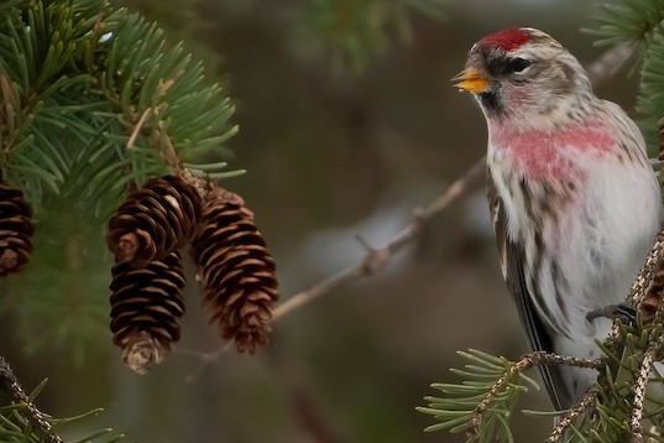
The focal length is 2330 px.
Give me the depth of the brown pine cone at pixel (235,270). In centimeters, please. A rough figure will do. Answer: ~63 centimeters
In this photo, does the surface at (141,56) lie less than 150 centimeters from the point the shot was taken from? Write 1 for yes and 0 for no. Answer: 1
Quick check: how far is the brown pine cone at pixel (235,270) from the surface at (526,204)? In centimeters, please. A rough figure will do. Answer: ~31 centimeters
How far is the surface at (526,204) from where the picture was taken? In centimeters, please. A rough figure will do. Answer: ~93 centimeters
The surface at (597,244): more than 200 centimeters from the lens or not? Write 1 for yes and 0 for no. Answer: 0
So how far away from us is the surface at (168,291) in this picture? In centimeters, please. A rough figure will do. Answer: ~61 centimeters
